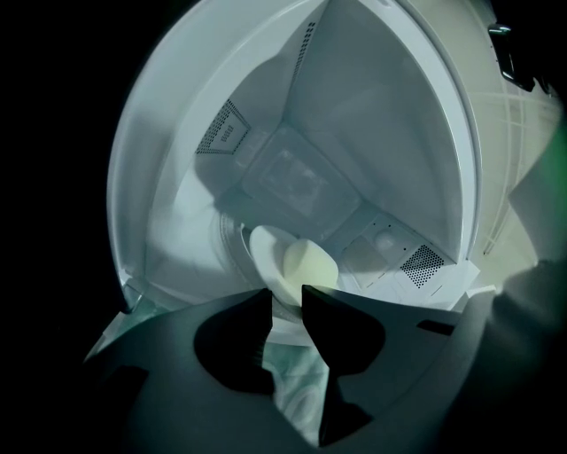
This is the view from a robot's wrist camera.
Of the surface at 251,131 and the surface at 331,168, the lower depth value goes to the surface at 251,131.
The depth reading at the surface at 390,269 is 19cm.
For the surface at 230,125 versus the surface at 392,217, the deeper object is the surface at 392,217.
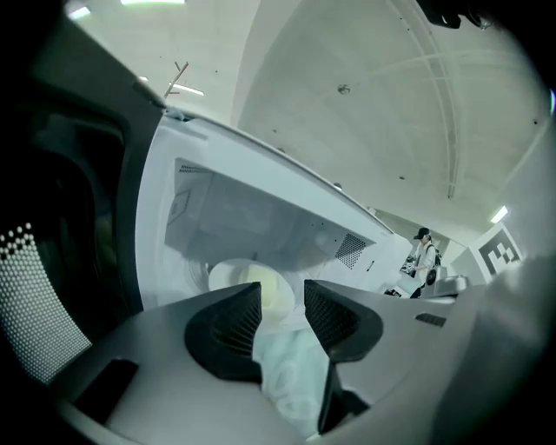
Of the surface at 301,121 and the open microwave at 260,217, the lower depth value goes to the open microwave at 260,217.
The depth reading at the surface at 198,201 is 29cm.
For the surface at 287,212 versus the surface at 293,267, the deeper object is the surface at 287,212.
